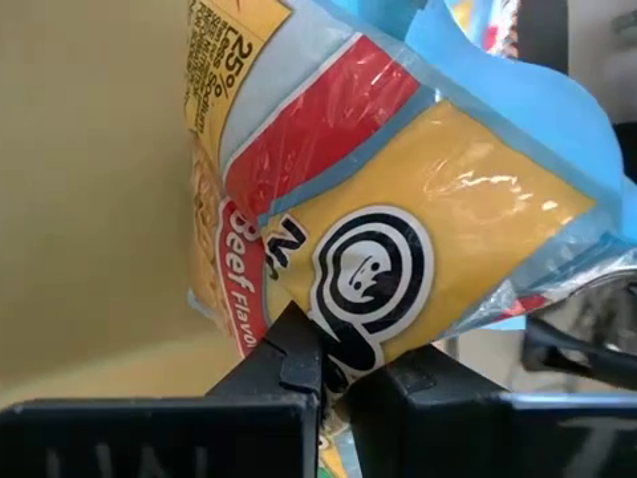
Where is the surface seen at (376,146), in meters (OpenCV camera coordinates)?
(0.010, -0.017, 0.079)

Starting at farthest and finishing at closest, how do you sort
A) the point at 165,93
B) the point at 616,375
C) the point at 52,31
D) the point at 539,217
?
1. the point at 616,375
2. the point at 165,93
3. the point at 52,31
4. the point at 539,217

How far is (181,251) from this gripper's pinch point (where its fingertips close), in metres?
0.122

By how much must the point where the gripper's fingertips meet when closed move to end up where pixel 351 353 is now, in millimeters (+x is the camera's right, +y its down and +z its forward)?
(0, 2, -31)

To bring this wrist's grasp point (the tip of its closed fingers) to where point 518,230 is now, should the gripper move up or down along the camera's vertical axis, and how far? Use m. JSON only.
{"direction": "up", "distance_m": 0.020}

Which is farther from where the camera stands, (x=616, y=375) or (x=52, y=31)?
(x=616, y=375)

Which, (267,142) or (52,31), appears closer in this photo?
(267,142)

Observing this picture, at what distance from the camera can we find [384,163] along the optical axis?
3.10 inches

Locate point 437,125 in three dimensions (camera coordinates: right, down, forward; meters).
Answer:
(0.021, -0.020, 0.077)

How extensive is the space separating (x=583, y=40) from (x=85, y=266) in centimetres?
257.0

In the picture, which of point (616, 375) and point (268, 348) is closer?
point (268, 348)

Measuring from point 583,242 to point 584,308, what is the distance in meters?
2.778

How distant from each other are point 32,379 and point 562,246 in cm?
19.6

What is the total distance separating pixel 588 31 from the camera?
84.75 inches

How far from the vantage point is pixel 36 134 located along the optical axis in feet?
0.560

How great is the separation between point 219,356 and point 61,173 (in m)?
0.114

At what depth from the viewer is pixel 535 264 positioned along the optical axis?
0.072 meters

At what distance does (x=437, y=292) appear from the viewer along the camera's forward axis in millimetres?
73

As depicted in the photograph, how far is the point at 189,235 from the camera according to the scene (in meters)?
0.209

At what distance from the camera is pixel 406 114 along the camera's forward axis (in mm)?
78

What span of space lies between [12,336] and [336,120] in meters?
0.167

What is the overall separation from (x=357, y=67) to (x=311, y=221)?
1.17 inches

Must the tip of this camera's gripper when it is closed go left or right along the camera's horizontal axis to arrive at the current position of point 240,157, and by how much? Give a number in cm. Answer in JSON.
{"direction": "left", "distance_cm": 2.2}

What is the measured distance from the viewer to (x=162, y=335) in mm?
203

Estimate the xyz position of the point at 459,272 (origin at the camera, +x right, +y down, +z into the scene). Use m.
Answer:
(0.023, 0.006, 0.072)

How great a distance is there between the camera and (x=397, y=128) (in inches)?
3.07

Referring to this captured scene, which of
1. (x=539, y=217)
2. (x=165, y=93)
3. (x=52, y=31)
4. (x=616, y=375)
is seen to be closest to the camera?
(x=539, y=217)
